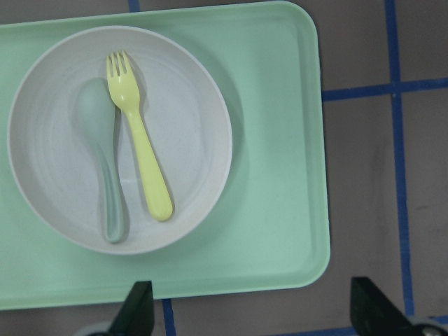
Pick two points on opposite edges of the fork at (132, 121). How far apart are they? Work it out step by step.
True span ≈ 15.4 cm
Opposite edges: (112, 52), (162, 220)
Span in the image = √((162 - 112)² + (220 - 52)²) = 175 px
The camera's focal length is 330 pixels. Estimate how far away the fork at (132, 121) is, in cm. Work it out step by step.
Depth = focal length · true span / span in the image = 330 · 15.4 / 175 = 29.0 cm
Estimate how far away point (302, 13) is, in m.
0.283
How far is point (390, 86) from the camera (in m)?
0.294
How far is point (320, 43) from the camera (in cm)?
29.0
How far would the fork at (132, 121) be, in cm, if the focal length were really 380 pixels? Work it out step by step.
Depth = focal length · true span / span in the image = 380 · 15.4 / 175 = 33.4 cm
